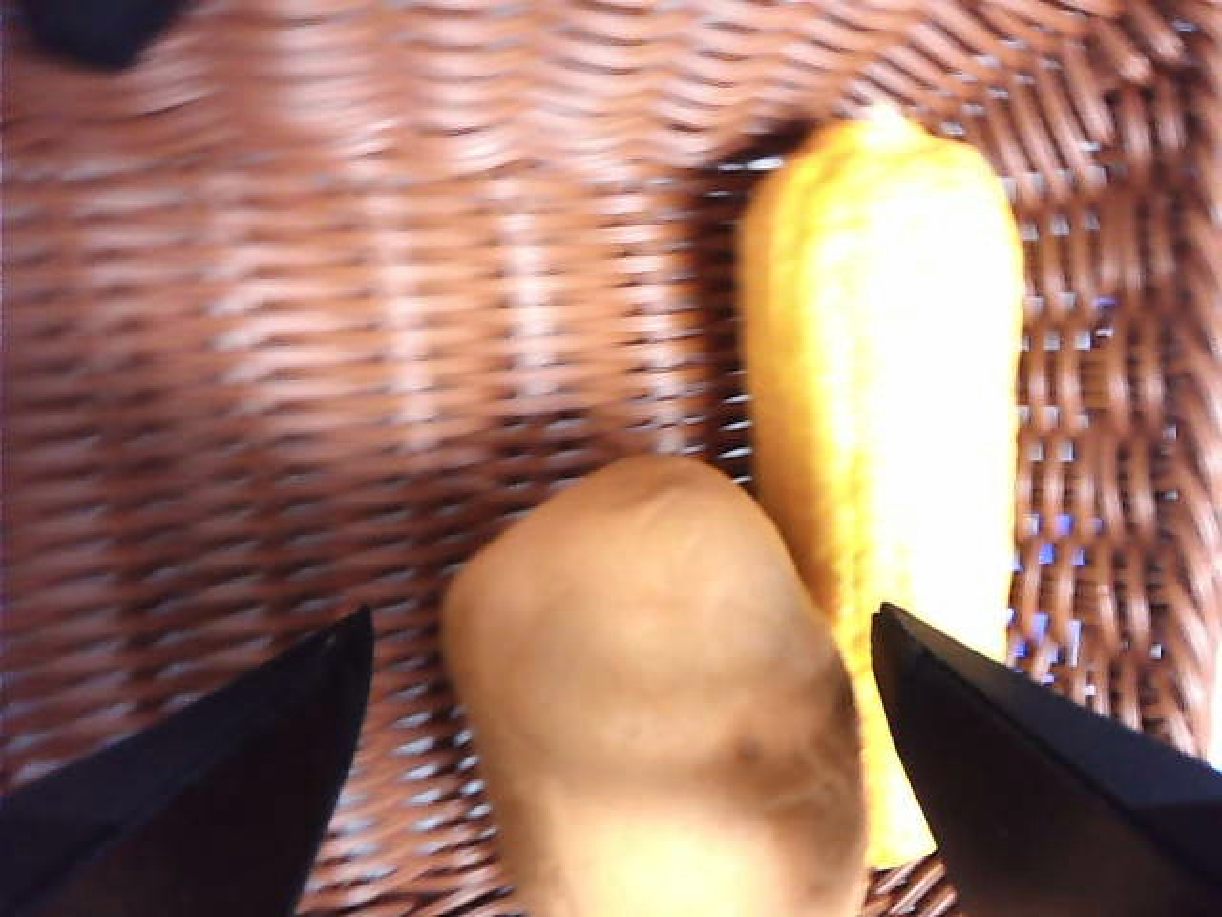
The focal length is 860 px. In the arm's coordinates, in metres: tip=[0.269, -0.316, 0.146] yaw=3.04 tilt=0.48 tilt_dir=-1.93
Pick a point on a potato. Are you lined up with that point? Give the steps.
Potato: at (650, 690)
Where the gripper would land: (625, 635)
Offset right in the picture: about 0.002 m
Offset up in the picture: about -0.006 m
Picture right, in the arm's axes = (cos(yaw), sin(yaw)) = (cos(3.04), sin(3.04)) = (-0.995, 0.101)
Picture up, in the arm's axes = (-sin(yaw), cos(yaw)) = (-0.101, -0.995)
Move = offset right * picture right + offset up * picture up = 0.002 * (-0.995, 0.101) + (-0.006) * (-0.101, -0.995) = (-0.001, 0.006) m
Target = tip + move = (0.269, -0.316) + (-0.001, 0.006) = (0.268, -0.310) m
Distance to move = sqrt((-0.001)^2 + 0.006^2) = 0.006 m
Lined up (within 0.02 m)? 0.006 < 0.02, so yes
